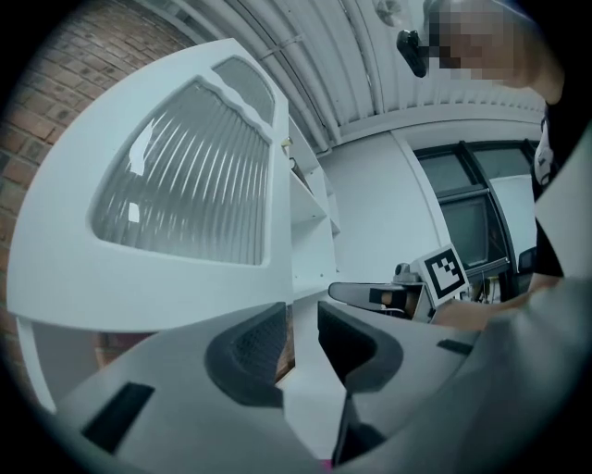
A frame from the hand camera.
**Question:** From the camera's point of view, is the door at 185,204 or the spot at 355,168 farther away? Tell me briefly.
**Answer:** It would be the spot at 355,168.

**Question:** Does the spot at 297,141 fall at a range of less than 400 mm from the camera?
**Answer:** no

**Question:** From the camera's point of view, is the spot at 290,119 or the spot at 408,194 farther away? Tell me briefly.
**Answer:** I think the spot at 408,194.

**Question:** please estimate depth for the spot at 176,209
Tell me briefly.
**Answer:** Close to 102 mm.

